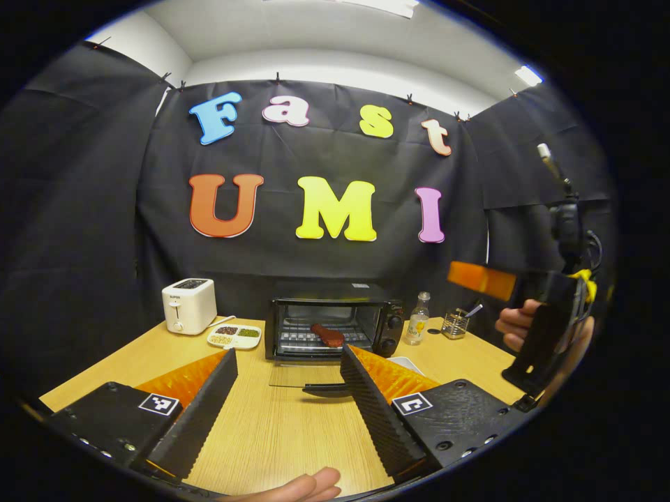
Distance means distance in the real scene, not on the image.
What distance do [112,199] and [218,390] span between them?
0.895m

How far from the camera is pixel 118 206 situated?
1.700 ft

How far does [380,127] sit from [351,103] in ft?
0.669

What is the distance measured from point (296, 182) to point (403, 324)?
70.7 centimetres

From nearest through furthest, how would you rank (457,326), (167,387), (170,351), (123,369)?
(167,387), (123,369), (170,351), (457,326)

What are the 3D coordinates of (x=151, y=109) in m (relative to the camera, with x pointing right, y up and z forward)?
(-0.782, 0.773, 0.543)

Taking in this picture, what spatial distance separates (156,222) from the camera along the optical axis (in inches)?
26.77

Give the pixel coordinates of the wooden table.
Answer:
(273, 433)

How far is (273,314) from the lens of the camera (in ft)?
1.521

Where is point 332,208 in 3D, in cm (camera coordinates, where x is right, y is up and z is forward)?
(-0.6, 19.5, 88.2)

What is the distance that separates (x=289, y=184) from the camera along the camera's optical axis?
33.63 inches

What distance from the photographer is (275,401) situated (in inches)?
12.79

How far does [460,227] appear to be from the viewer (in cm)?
99.7

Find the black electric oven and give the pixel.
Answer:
(336, 317)

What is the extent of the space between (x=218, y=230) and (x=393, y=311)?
0.693 m

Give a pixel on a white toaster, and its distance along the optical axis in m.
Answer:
[189,305], 0.499 m

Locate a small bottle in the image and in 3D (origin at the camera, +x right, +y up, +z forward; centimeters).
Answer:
(418, 319), at (25.6, -22.5, 60.3)

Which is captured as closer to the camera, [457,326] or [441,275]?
[457,326]

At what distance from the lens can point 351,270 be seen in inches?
35.04

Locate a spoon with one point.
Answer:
(475, 309)

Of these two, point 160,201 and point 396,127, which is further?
point 396,127

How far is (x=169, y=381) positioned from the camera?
0.229 feet
